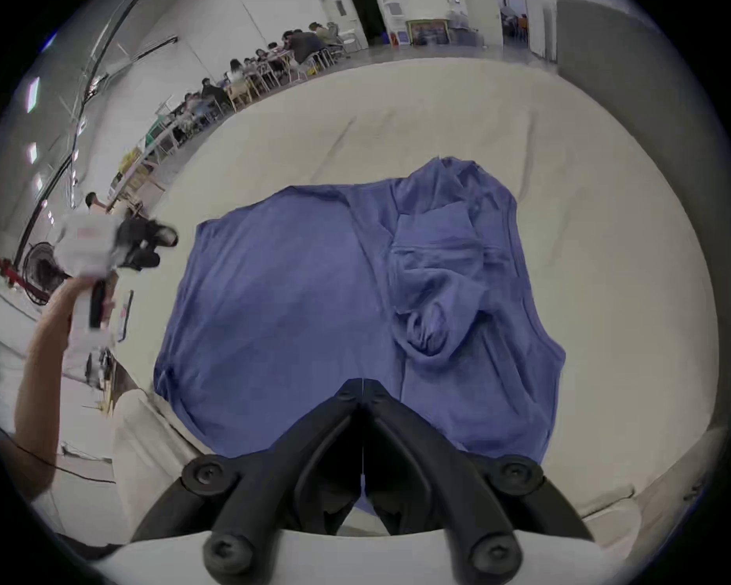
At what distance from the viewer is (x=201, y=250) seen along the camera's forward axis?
37.3 centimetres

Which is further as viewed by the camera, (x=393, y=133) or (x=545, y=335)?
(x=393, y=133)

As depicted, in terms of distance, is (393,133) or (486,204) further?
(393,133)

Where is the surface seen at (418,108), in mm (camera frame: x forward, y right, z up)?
(379, 121, 411)

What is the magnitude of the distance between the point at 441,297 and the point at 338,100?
0.681 m

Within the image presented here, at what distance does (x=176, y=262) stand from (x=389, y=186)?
497 mm

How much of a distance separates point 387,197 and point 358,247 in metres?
0.088

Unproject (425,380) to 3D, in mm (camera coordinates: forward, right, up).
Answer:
(194, 56, -82)

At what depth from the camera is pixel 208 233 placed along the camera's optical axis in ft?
1.273

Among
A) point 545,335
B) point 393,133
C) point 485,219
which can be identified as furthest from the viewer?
point 393,133

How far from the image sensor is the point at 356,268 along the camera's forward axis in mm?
256

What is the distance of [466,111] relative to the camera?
33.9 centimetres

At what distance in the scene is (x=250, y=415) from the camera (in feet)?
0.749

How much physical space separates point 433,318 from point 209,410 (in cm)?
32.7

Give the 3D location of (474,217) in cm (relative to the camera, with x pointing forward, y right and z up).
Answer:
(23.8, 13.1, 8.9)

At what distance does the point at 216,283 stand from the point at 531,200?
1.612 ft

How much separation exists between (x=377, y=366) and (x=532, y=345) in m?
0.155

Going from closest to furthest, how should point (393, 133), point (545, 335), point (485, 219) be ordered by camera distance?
point (545, 335), point (485, 219), point (393, 133)

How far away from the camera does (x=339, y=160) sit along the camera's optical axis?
0.354 metres

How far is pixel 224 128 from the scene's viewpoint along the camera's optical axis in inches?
34.04

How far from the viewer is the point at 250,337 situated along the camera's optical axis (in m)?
0.266

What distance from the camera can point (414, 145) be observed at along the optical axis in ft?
1.056

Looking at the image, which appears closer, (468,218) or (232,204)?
(468,218)
